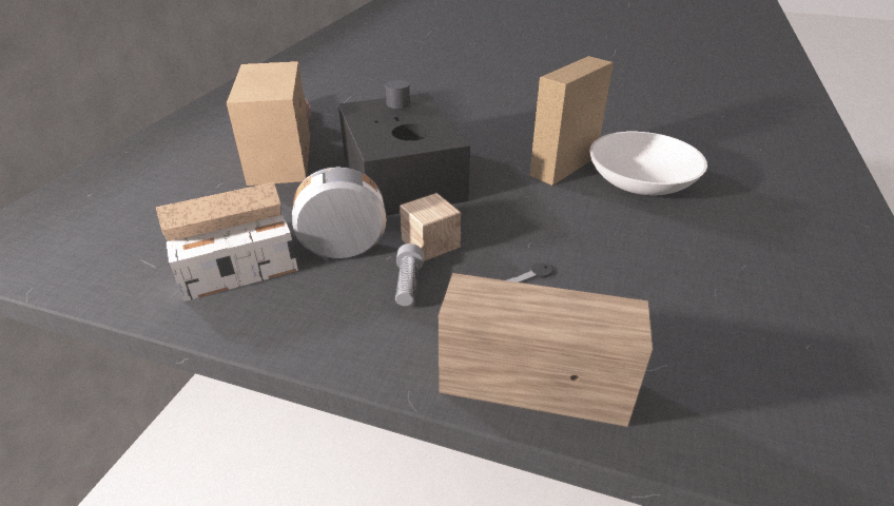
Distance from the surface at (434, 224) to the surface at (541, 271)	10.9 cm
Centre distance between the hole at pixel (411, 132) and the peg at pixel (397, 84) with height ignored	8.0 cm
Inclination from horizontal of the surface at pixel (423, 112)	0 deg
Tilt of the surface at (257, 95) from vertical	90 deg
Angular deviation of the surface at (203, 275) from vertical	0 deg
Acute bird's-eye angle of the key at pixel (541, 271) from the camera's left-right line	38 deg
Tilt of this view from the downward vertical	53 deg
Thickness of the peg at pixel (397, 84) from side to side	2.8 cm
